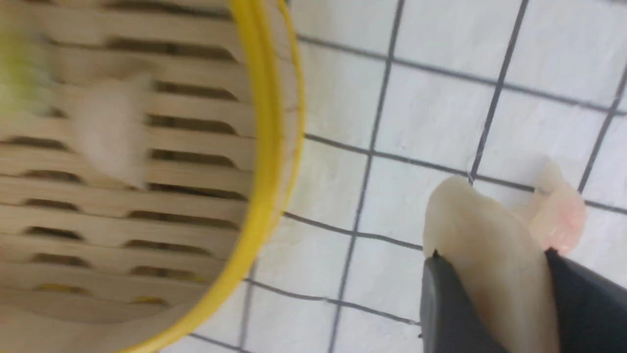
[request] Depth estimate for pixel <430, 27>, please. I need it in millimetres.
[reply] 179 mm
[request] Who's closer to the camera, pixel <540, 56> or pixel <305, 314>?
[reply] pixel <540, 56>
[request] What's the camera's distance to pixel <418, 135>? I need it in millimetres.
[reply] 196 mm
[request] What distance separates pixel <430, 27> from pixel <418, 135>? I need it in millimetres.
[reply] 45 mm
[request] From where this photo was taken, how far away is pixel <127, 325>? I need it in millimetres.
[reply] 203 mm
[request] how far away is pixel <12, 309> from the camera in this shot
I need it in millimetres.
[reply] 206 mm
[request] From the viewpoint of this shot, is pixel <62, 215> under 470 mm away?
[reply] yes
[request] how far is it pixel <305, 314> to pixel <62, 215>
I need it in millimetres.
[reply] 124 mm
